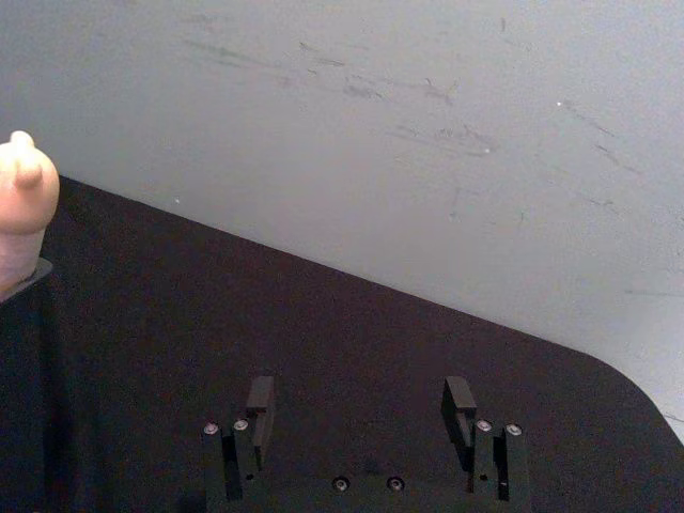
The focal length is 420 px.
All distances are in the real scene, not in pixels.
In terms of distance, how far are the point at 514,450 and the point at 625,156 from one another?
30.5 cm

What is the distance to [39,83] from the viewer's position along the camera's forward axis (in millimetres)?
384

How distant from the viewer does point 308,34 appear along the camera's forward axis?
1.089 ft

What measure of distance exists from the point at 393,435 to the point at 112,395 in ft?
0.581

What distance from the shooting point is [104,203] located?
0.387 m

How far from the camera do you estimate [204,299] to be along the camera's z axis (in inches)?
12.74

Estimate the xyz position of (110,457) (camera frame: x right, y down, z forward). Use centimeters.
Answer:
(-12.1, 10.7, 22.1)

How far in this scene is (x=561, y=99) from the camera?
1.062 ft

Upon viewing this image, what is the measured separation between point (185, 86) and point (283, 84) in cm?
8.9

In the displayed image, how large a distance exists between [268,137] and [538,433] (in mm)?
325

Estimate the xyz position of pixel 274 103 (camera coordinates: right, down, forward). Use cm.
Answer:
(-5.6, -13.2, 36.0)

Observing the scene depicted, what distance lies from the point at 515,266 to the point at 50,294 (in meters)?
0.377

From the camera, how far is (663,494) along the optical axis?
0.977ft

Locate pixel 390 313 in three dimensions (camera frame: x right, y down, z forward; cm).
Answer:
(4.4, 5.0, 36.9)

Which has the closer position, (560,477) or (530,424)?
(560,477)

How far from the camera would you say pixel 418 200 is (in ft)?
1.239

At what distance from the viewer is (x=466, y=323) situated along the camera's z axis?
0.387 meters

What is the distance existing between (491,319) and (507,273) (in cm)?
5.3

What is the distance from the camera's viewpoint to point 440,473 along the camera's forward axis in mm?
268

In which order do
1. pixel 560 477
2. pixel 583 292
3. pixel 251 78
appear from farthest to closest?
pixel 583 292 > pixel 251 78 > pixel 560 477

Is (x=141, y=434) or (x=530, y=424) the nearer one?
(x=141, y=434)

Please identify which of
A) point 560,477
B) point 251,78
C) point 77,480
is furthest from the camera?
point 251,78

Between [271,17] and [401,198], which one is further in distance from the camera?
[401,198]
